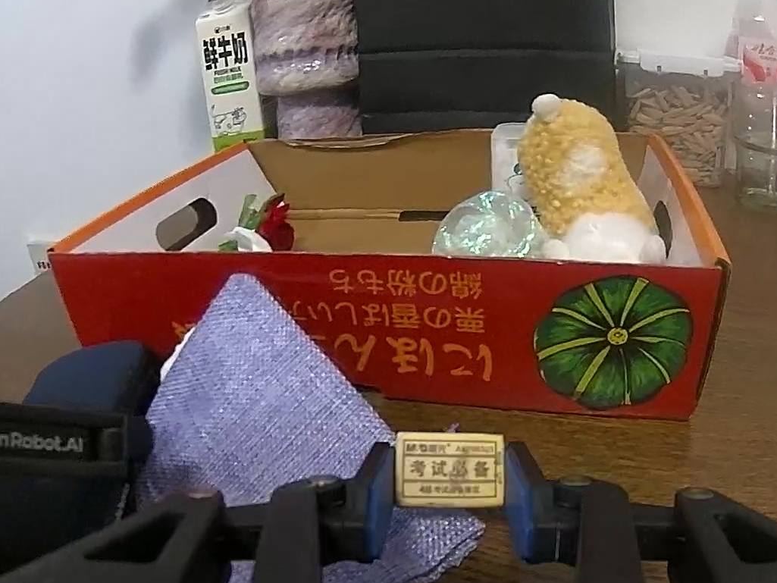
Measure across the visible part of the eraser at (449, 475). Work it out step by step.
Real span ≈ 1.8 cm
Opposite edges: (449, 507), (450, 432)
Span in the image = √((450 − 449)² + (507 − 432)²) = 75 px
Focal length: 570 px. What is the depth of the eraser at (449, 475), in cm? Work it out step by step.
Distance from the camera = focal length × real span ÷ span in the image = 570 × 1.8 ÷ 75 = 13.7 cm
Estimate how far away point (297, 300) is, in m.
0.225
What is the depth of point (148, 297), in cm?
24.5
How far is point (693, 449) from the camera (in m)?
0.207
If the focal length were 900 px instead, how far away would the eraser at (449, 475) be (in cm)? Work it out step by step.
Distance from the camera = focal length × real span ÷ span in the image = 900 × 1.8 ÷ 75 = 21.6 cm
